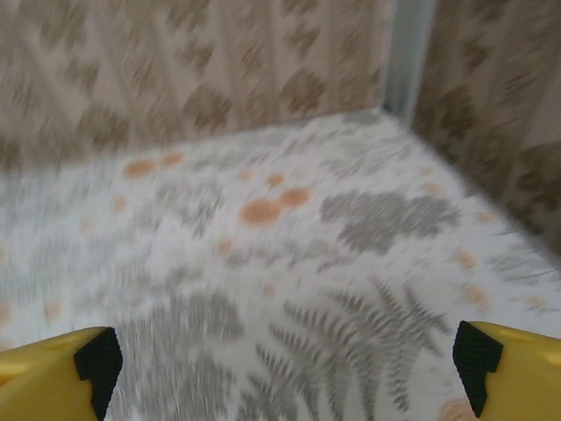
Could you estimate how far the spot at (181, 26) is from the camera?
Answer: 412 millimetres, roughly.
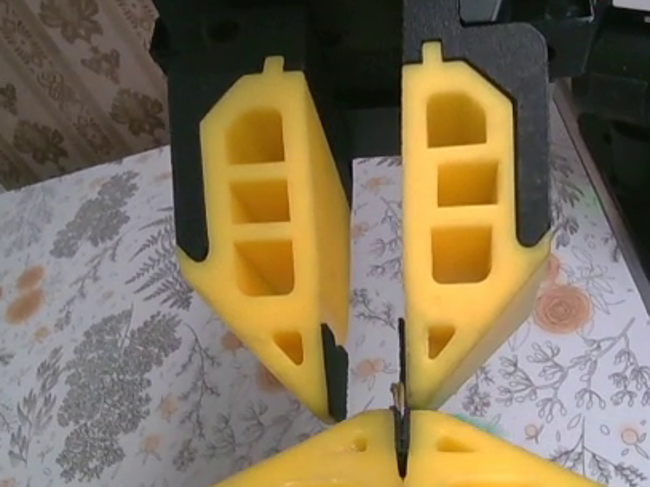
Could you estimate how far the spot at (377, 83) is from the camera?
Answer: 146 millimetres, roughly.
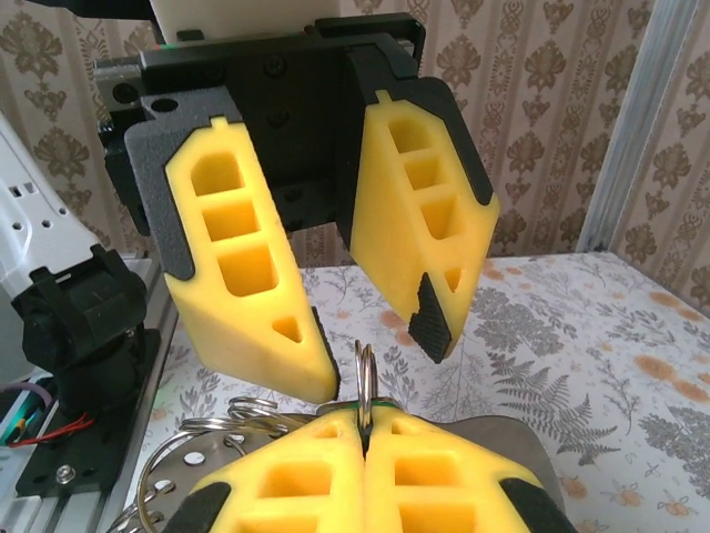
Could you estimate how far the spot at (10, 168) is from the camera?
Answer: 323 millimetres, roughly.
